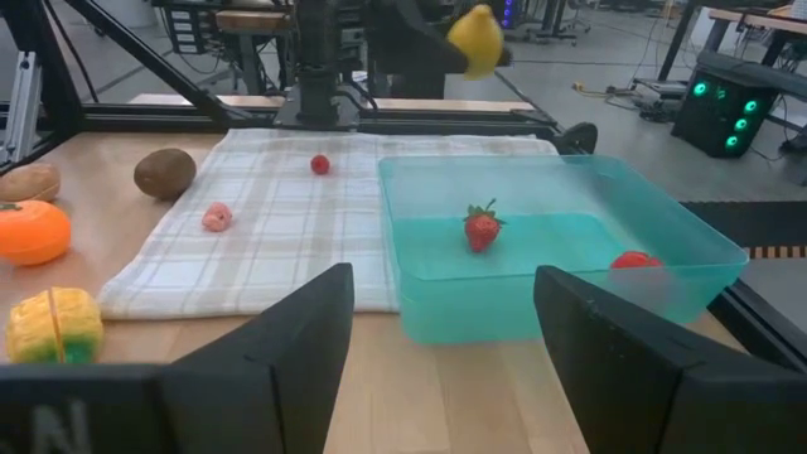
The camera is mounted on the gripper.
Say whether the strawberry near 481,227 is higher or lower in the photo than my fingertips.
higher
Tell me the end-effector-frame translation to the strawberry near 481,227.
right by 63 millimeters, then down by 81 millimeters, then forward by 261 millimeters
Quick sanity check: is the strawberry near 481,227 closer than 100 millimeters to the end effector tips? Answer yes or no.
no
